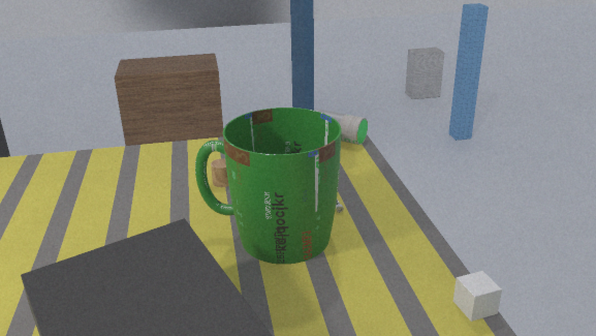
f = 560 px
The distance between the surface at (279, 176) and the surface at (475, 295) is 0.163m.
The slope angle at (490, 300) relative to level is 90°.
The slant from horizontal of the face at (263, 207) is 86°.
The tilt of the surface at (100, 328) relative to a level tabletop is 9°.
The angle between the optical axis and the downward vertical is 62°.
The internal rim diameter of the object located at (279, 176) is 0.093m.
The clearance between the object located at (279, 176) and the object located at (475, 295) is 0.111m.
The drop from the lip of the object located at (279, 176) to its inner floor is 0.103m.
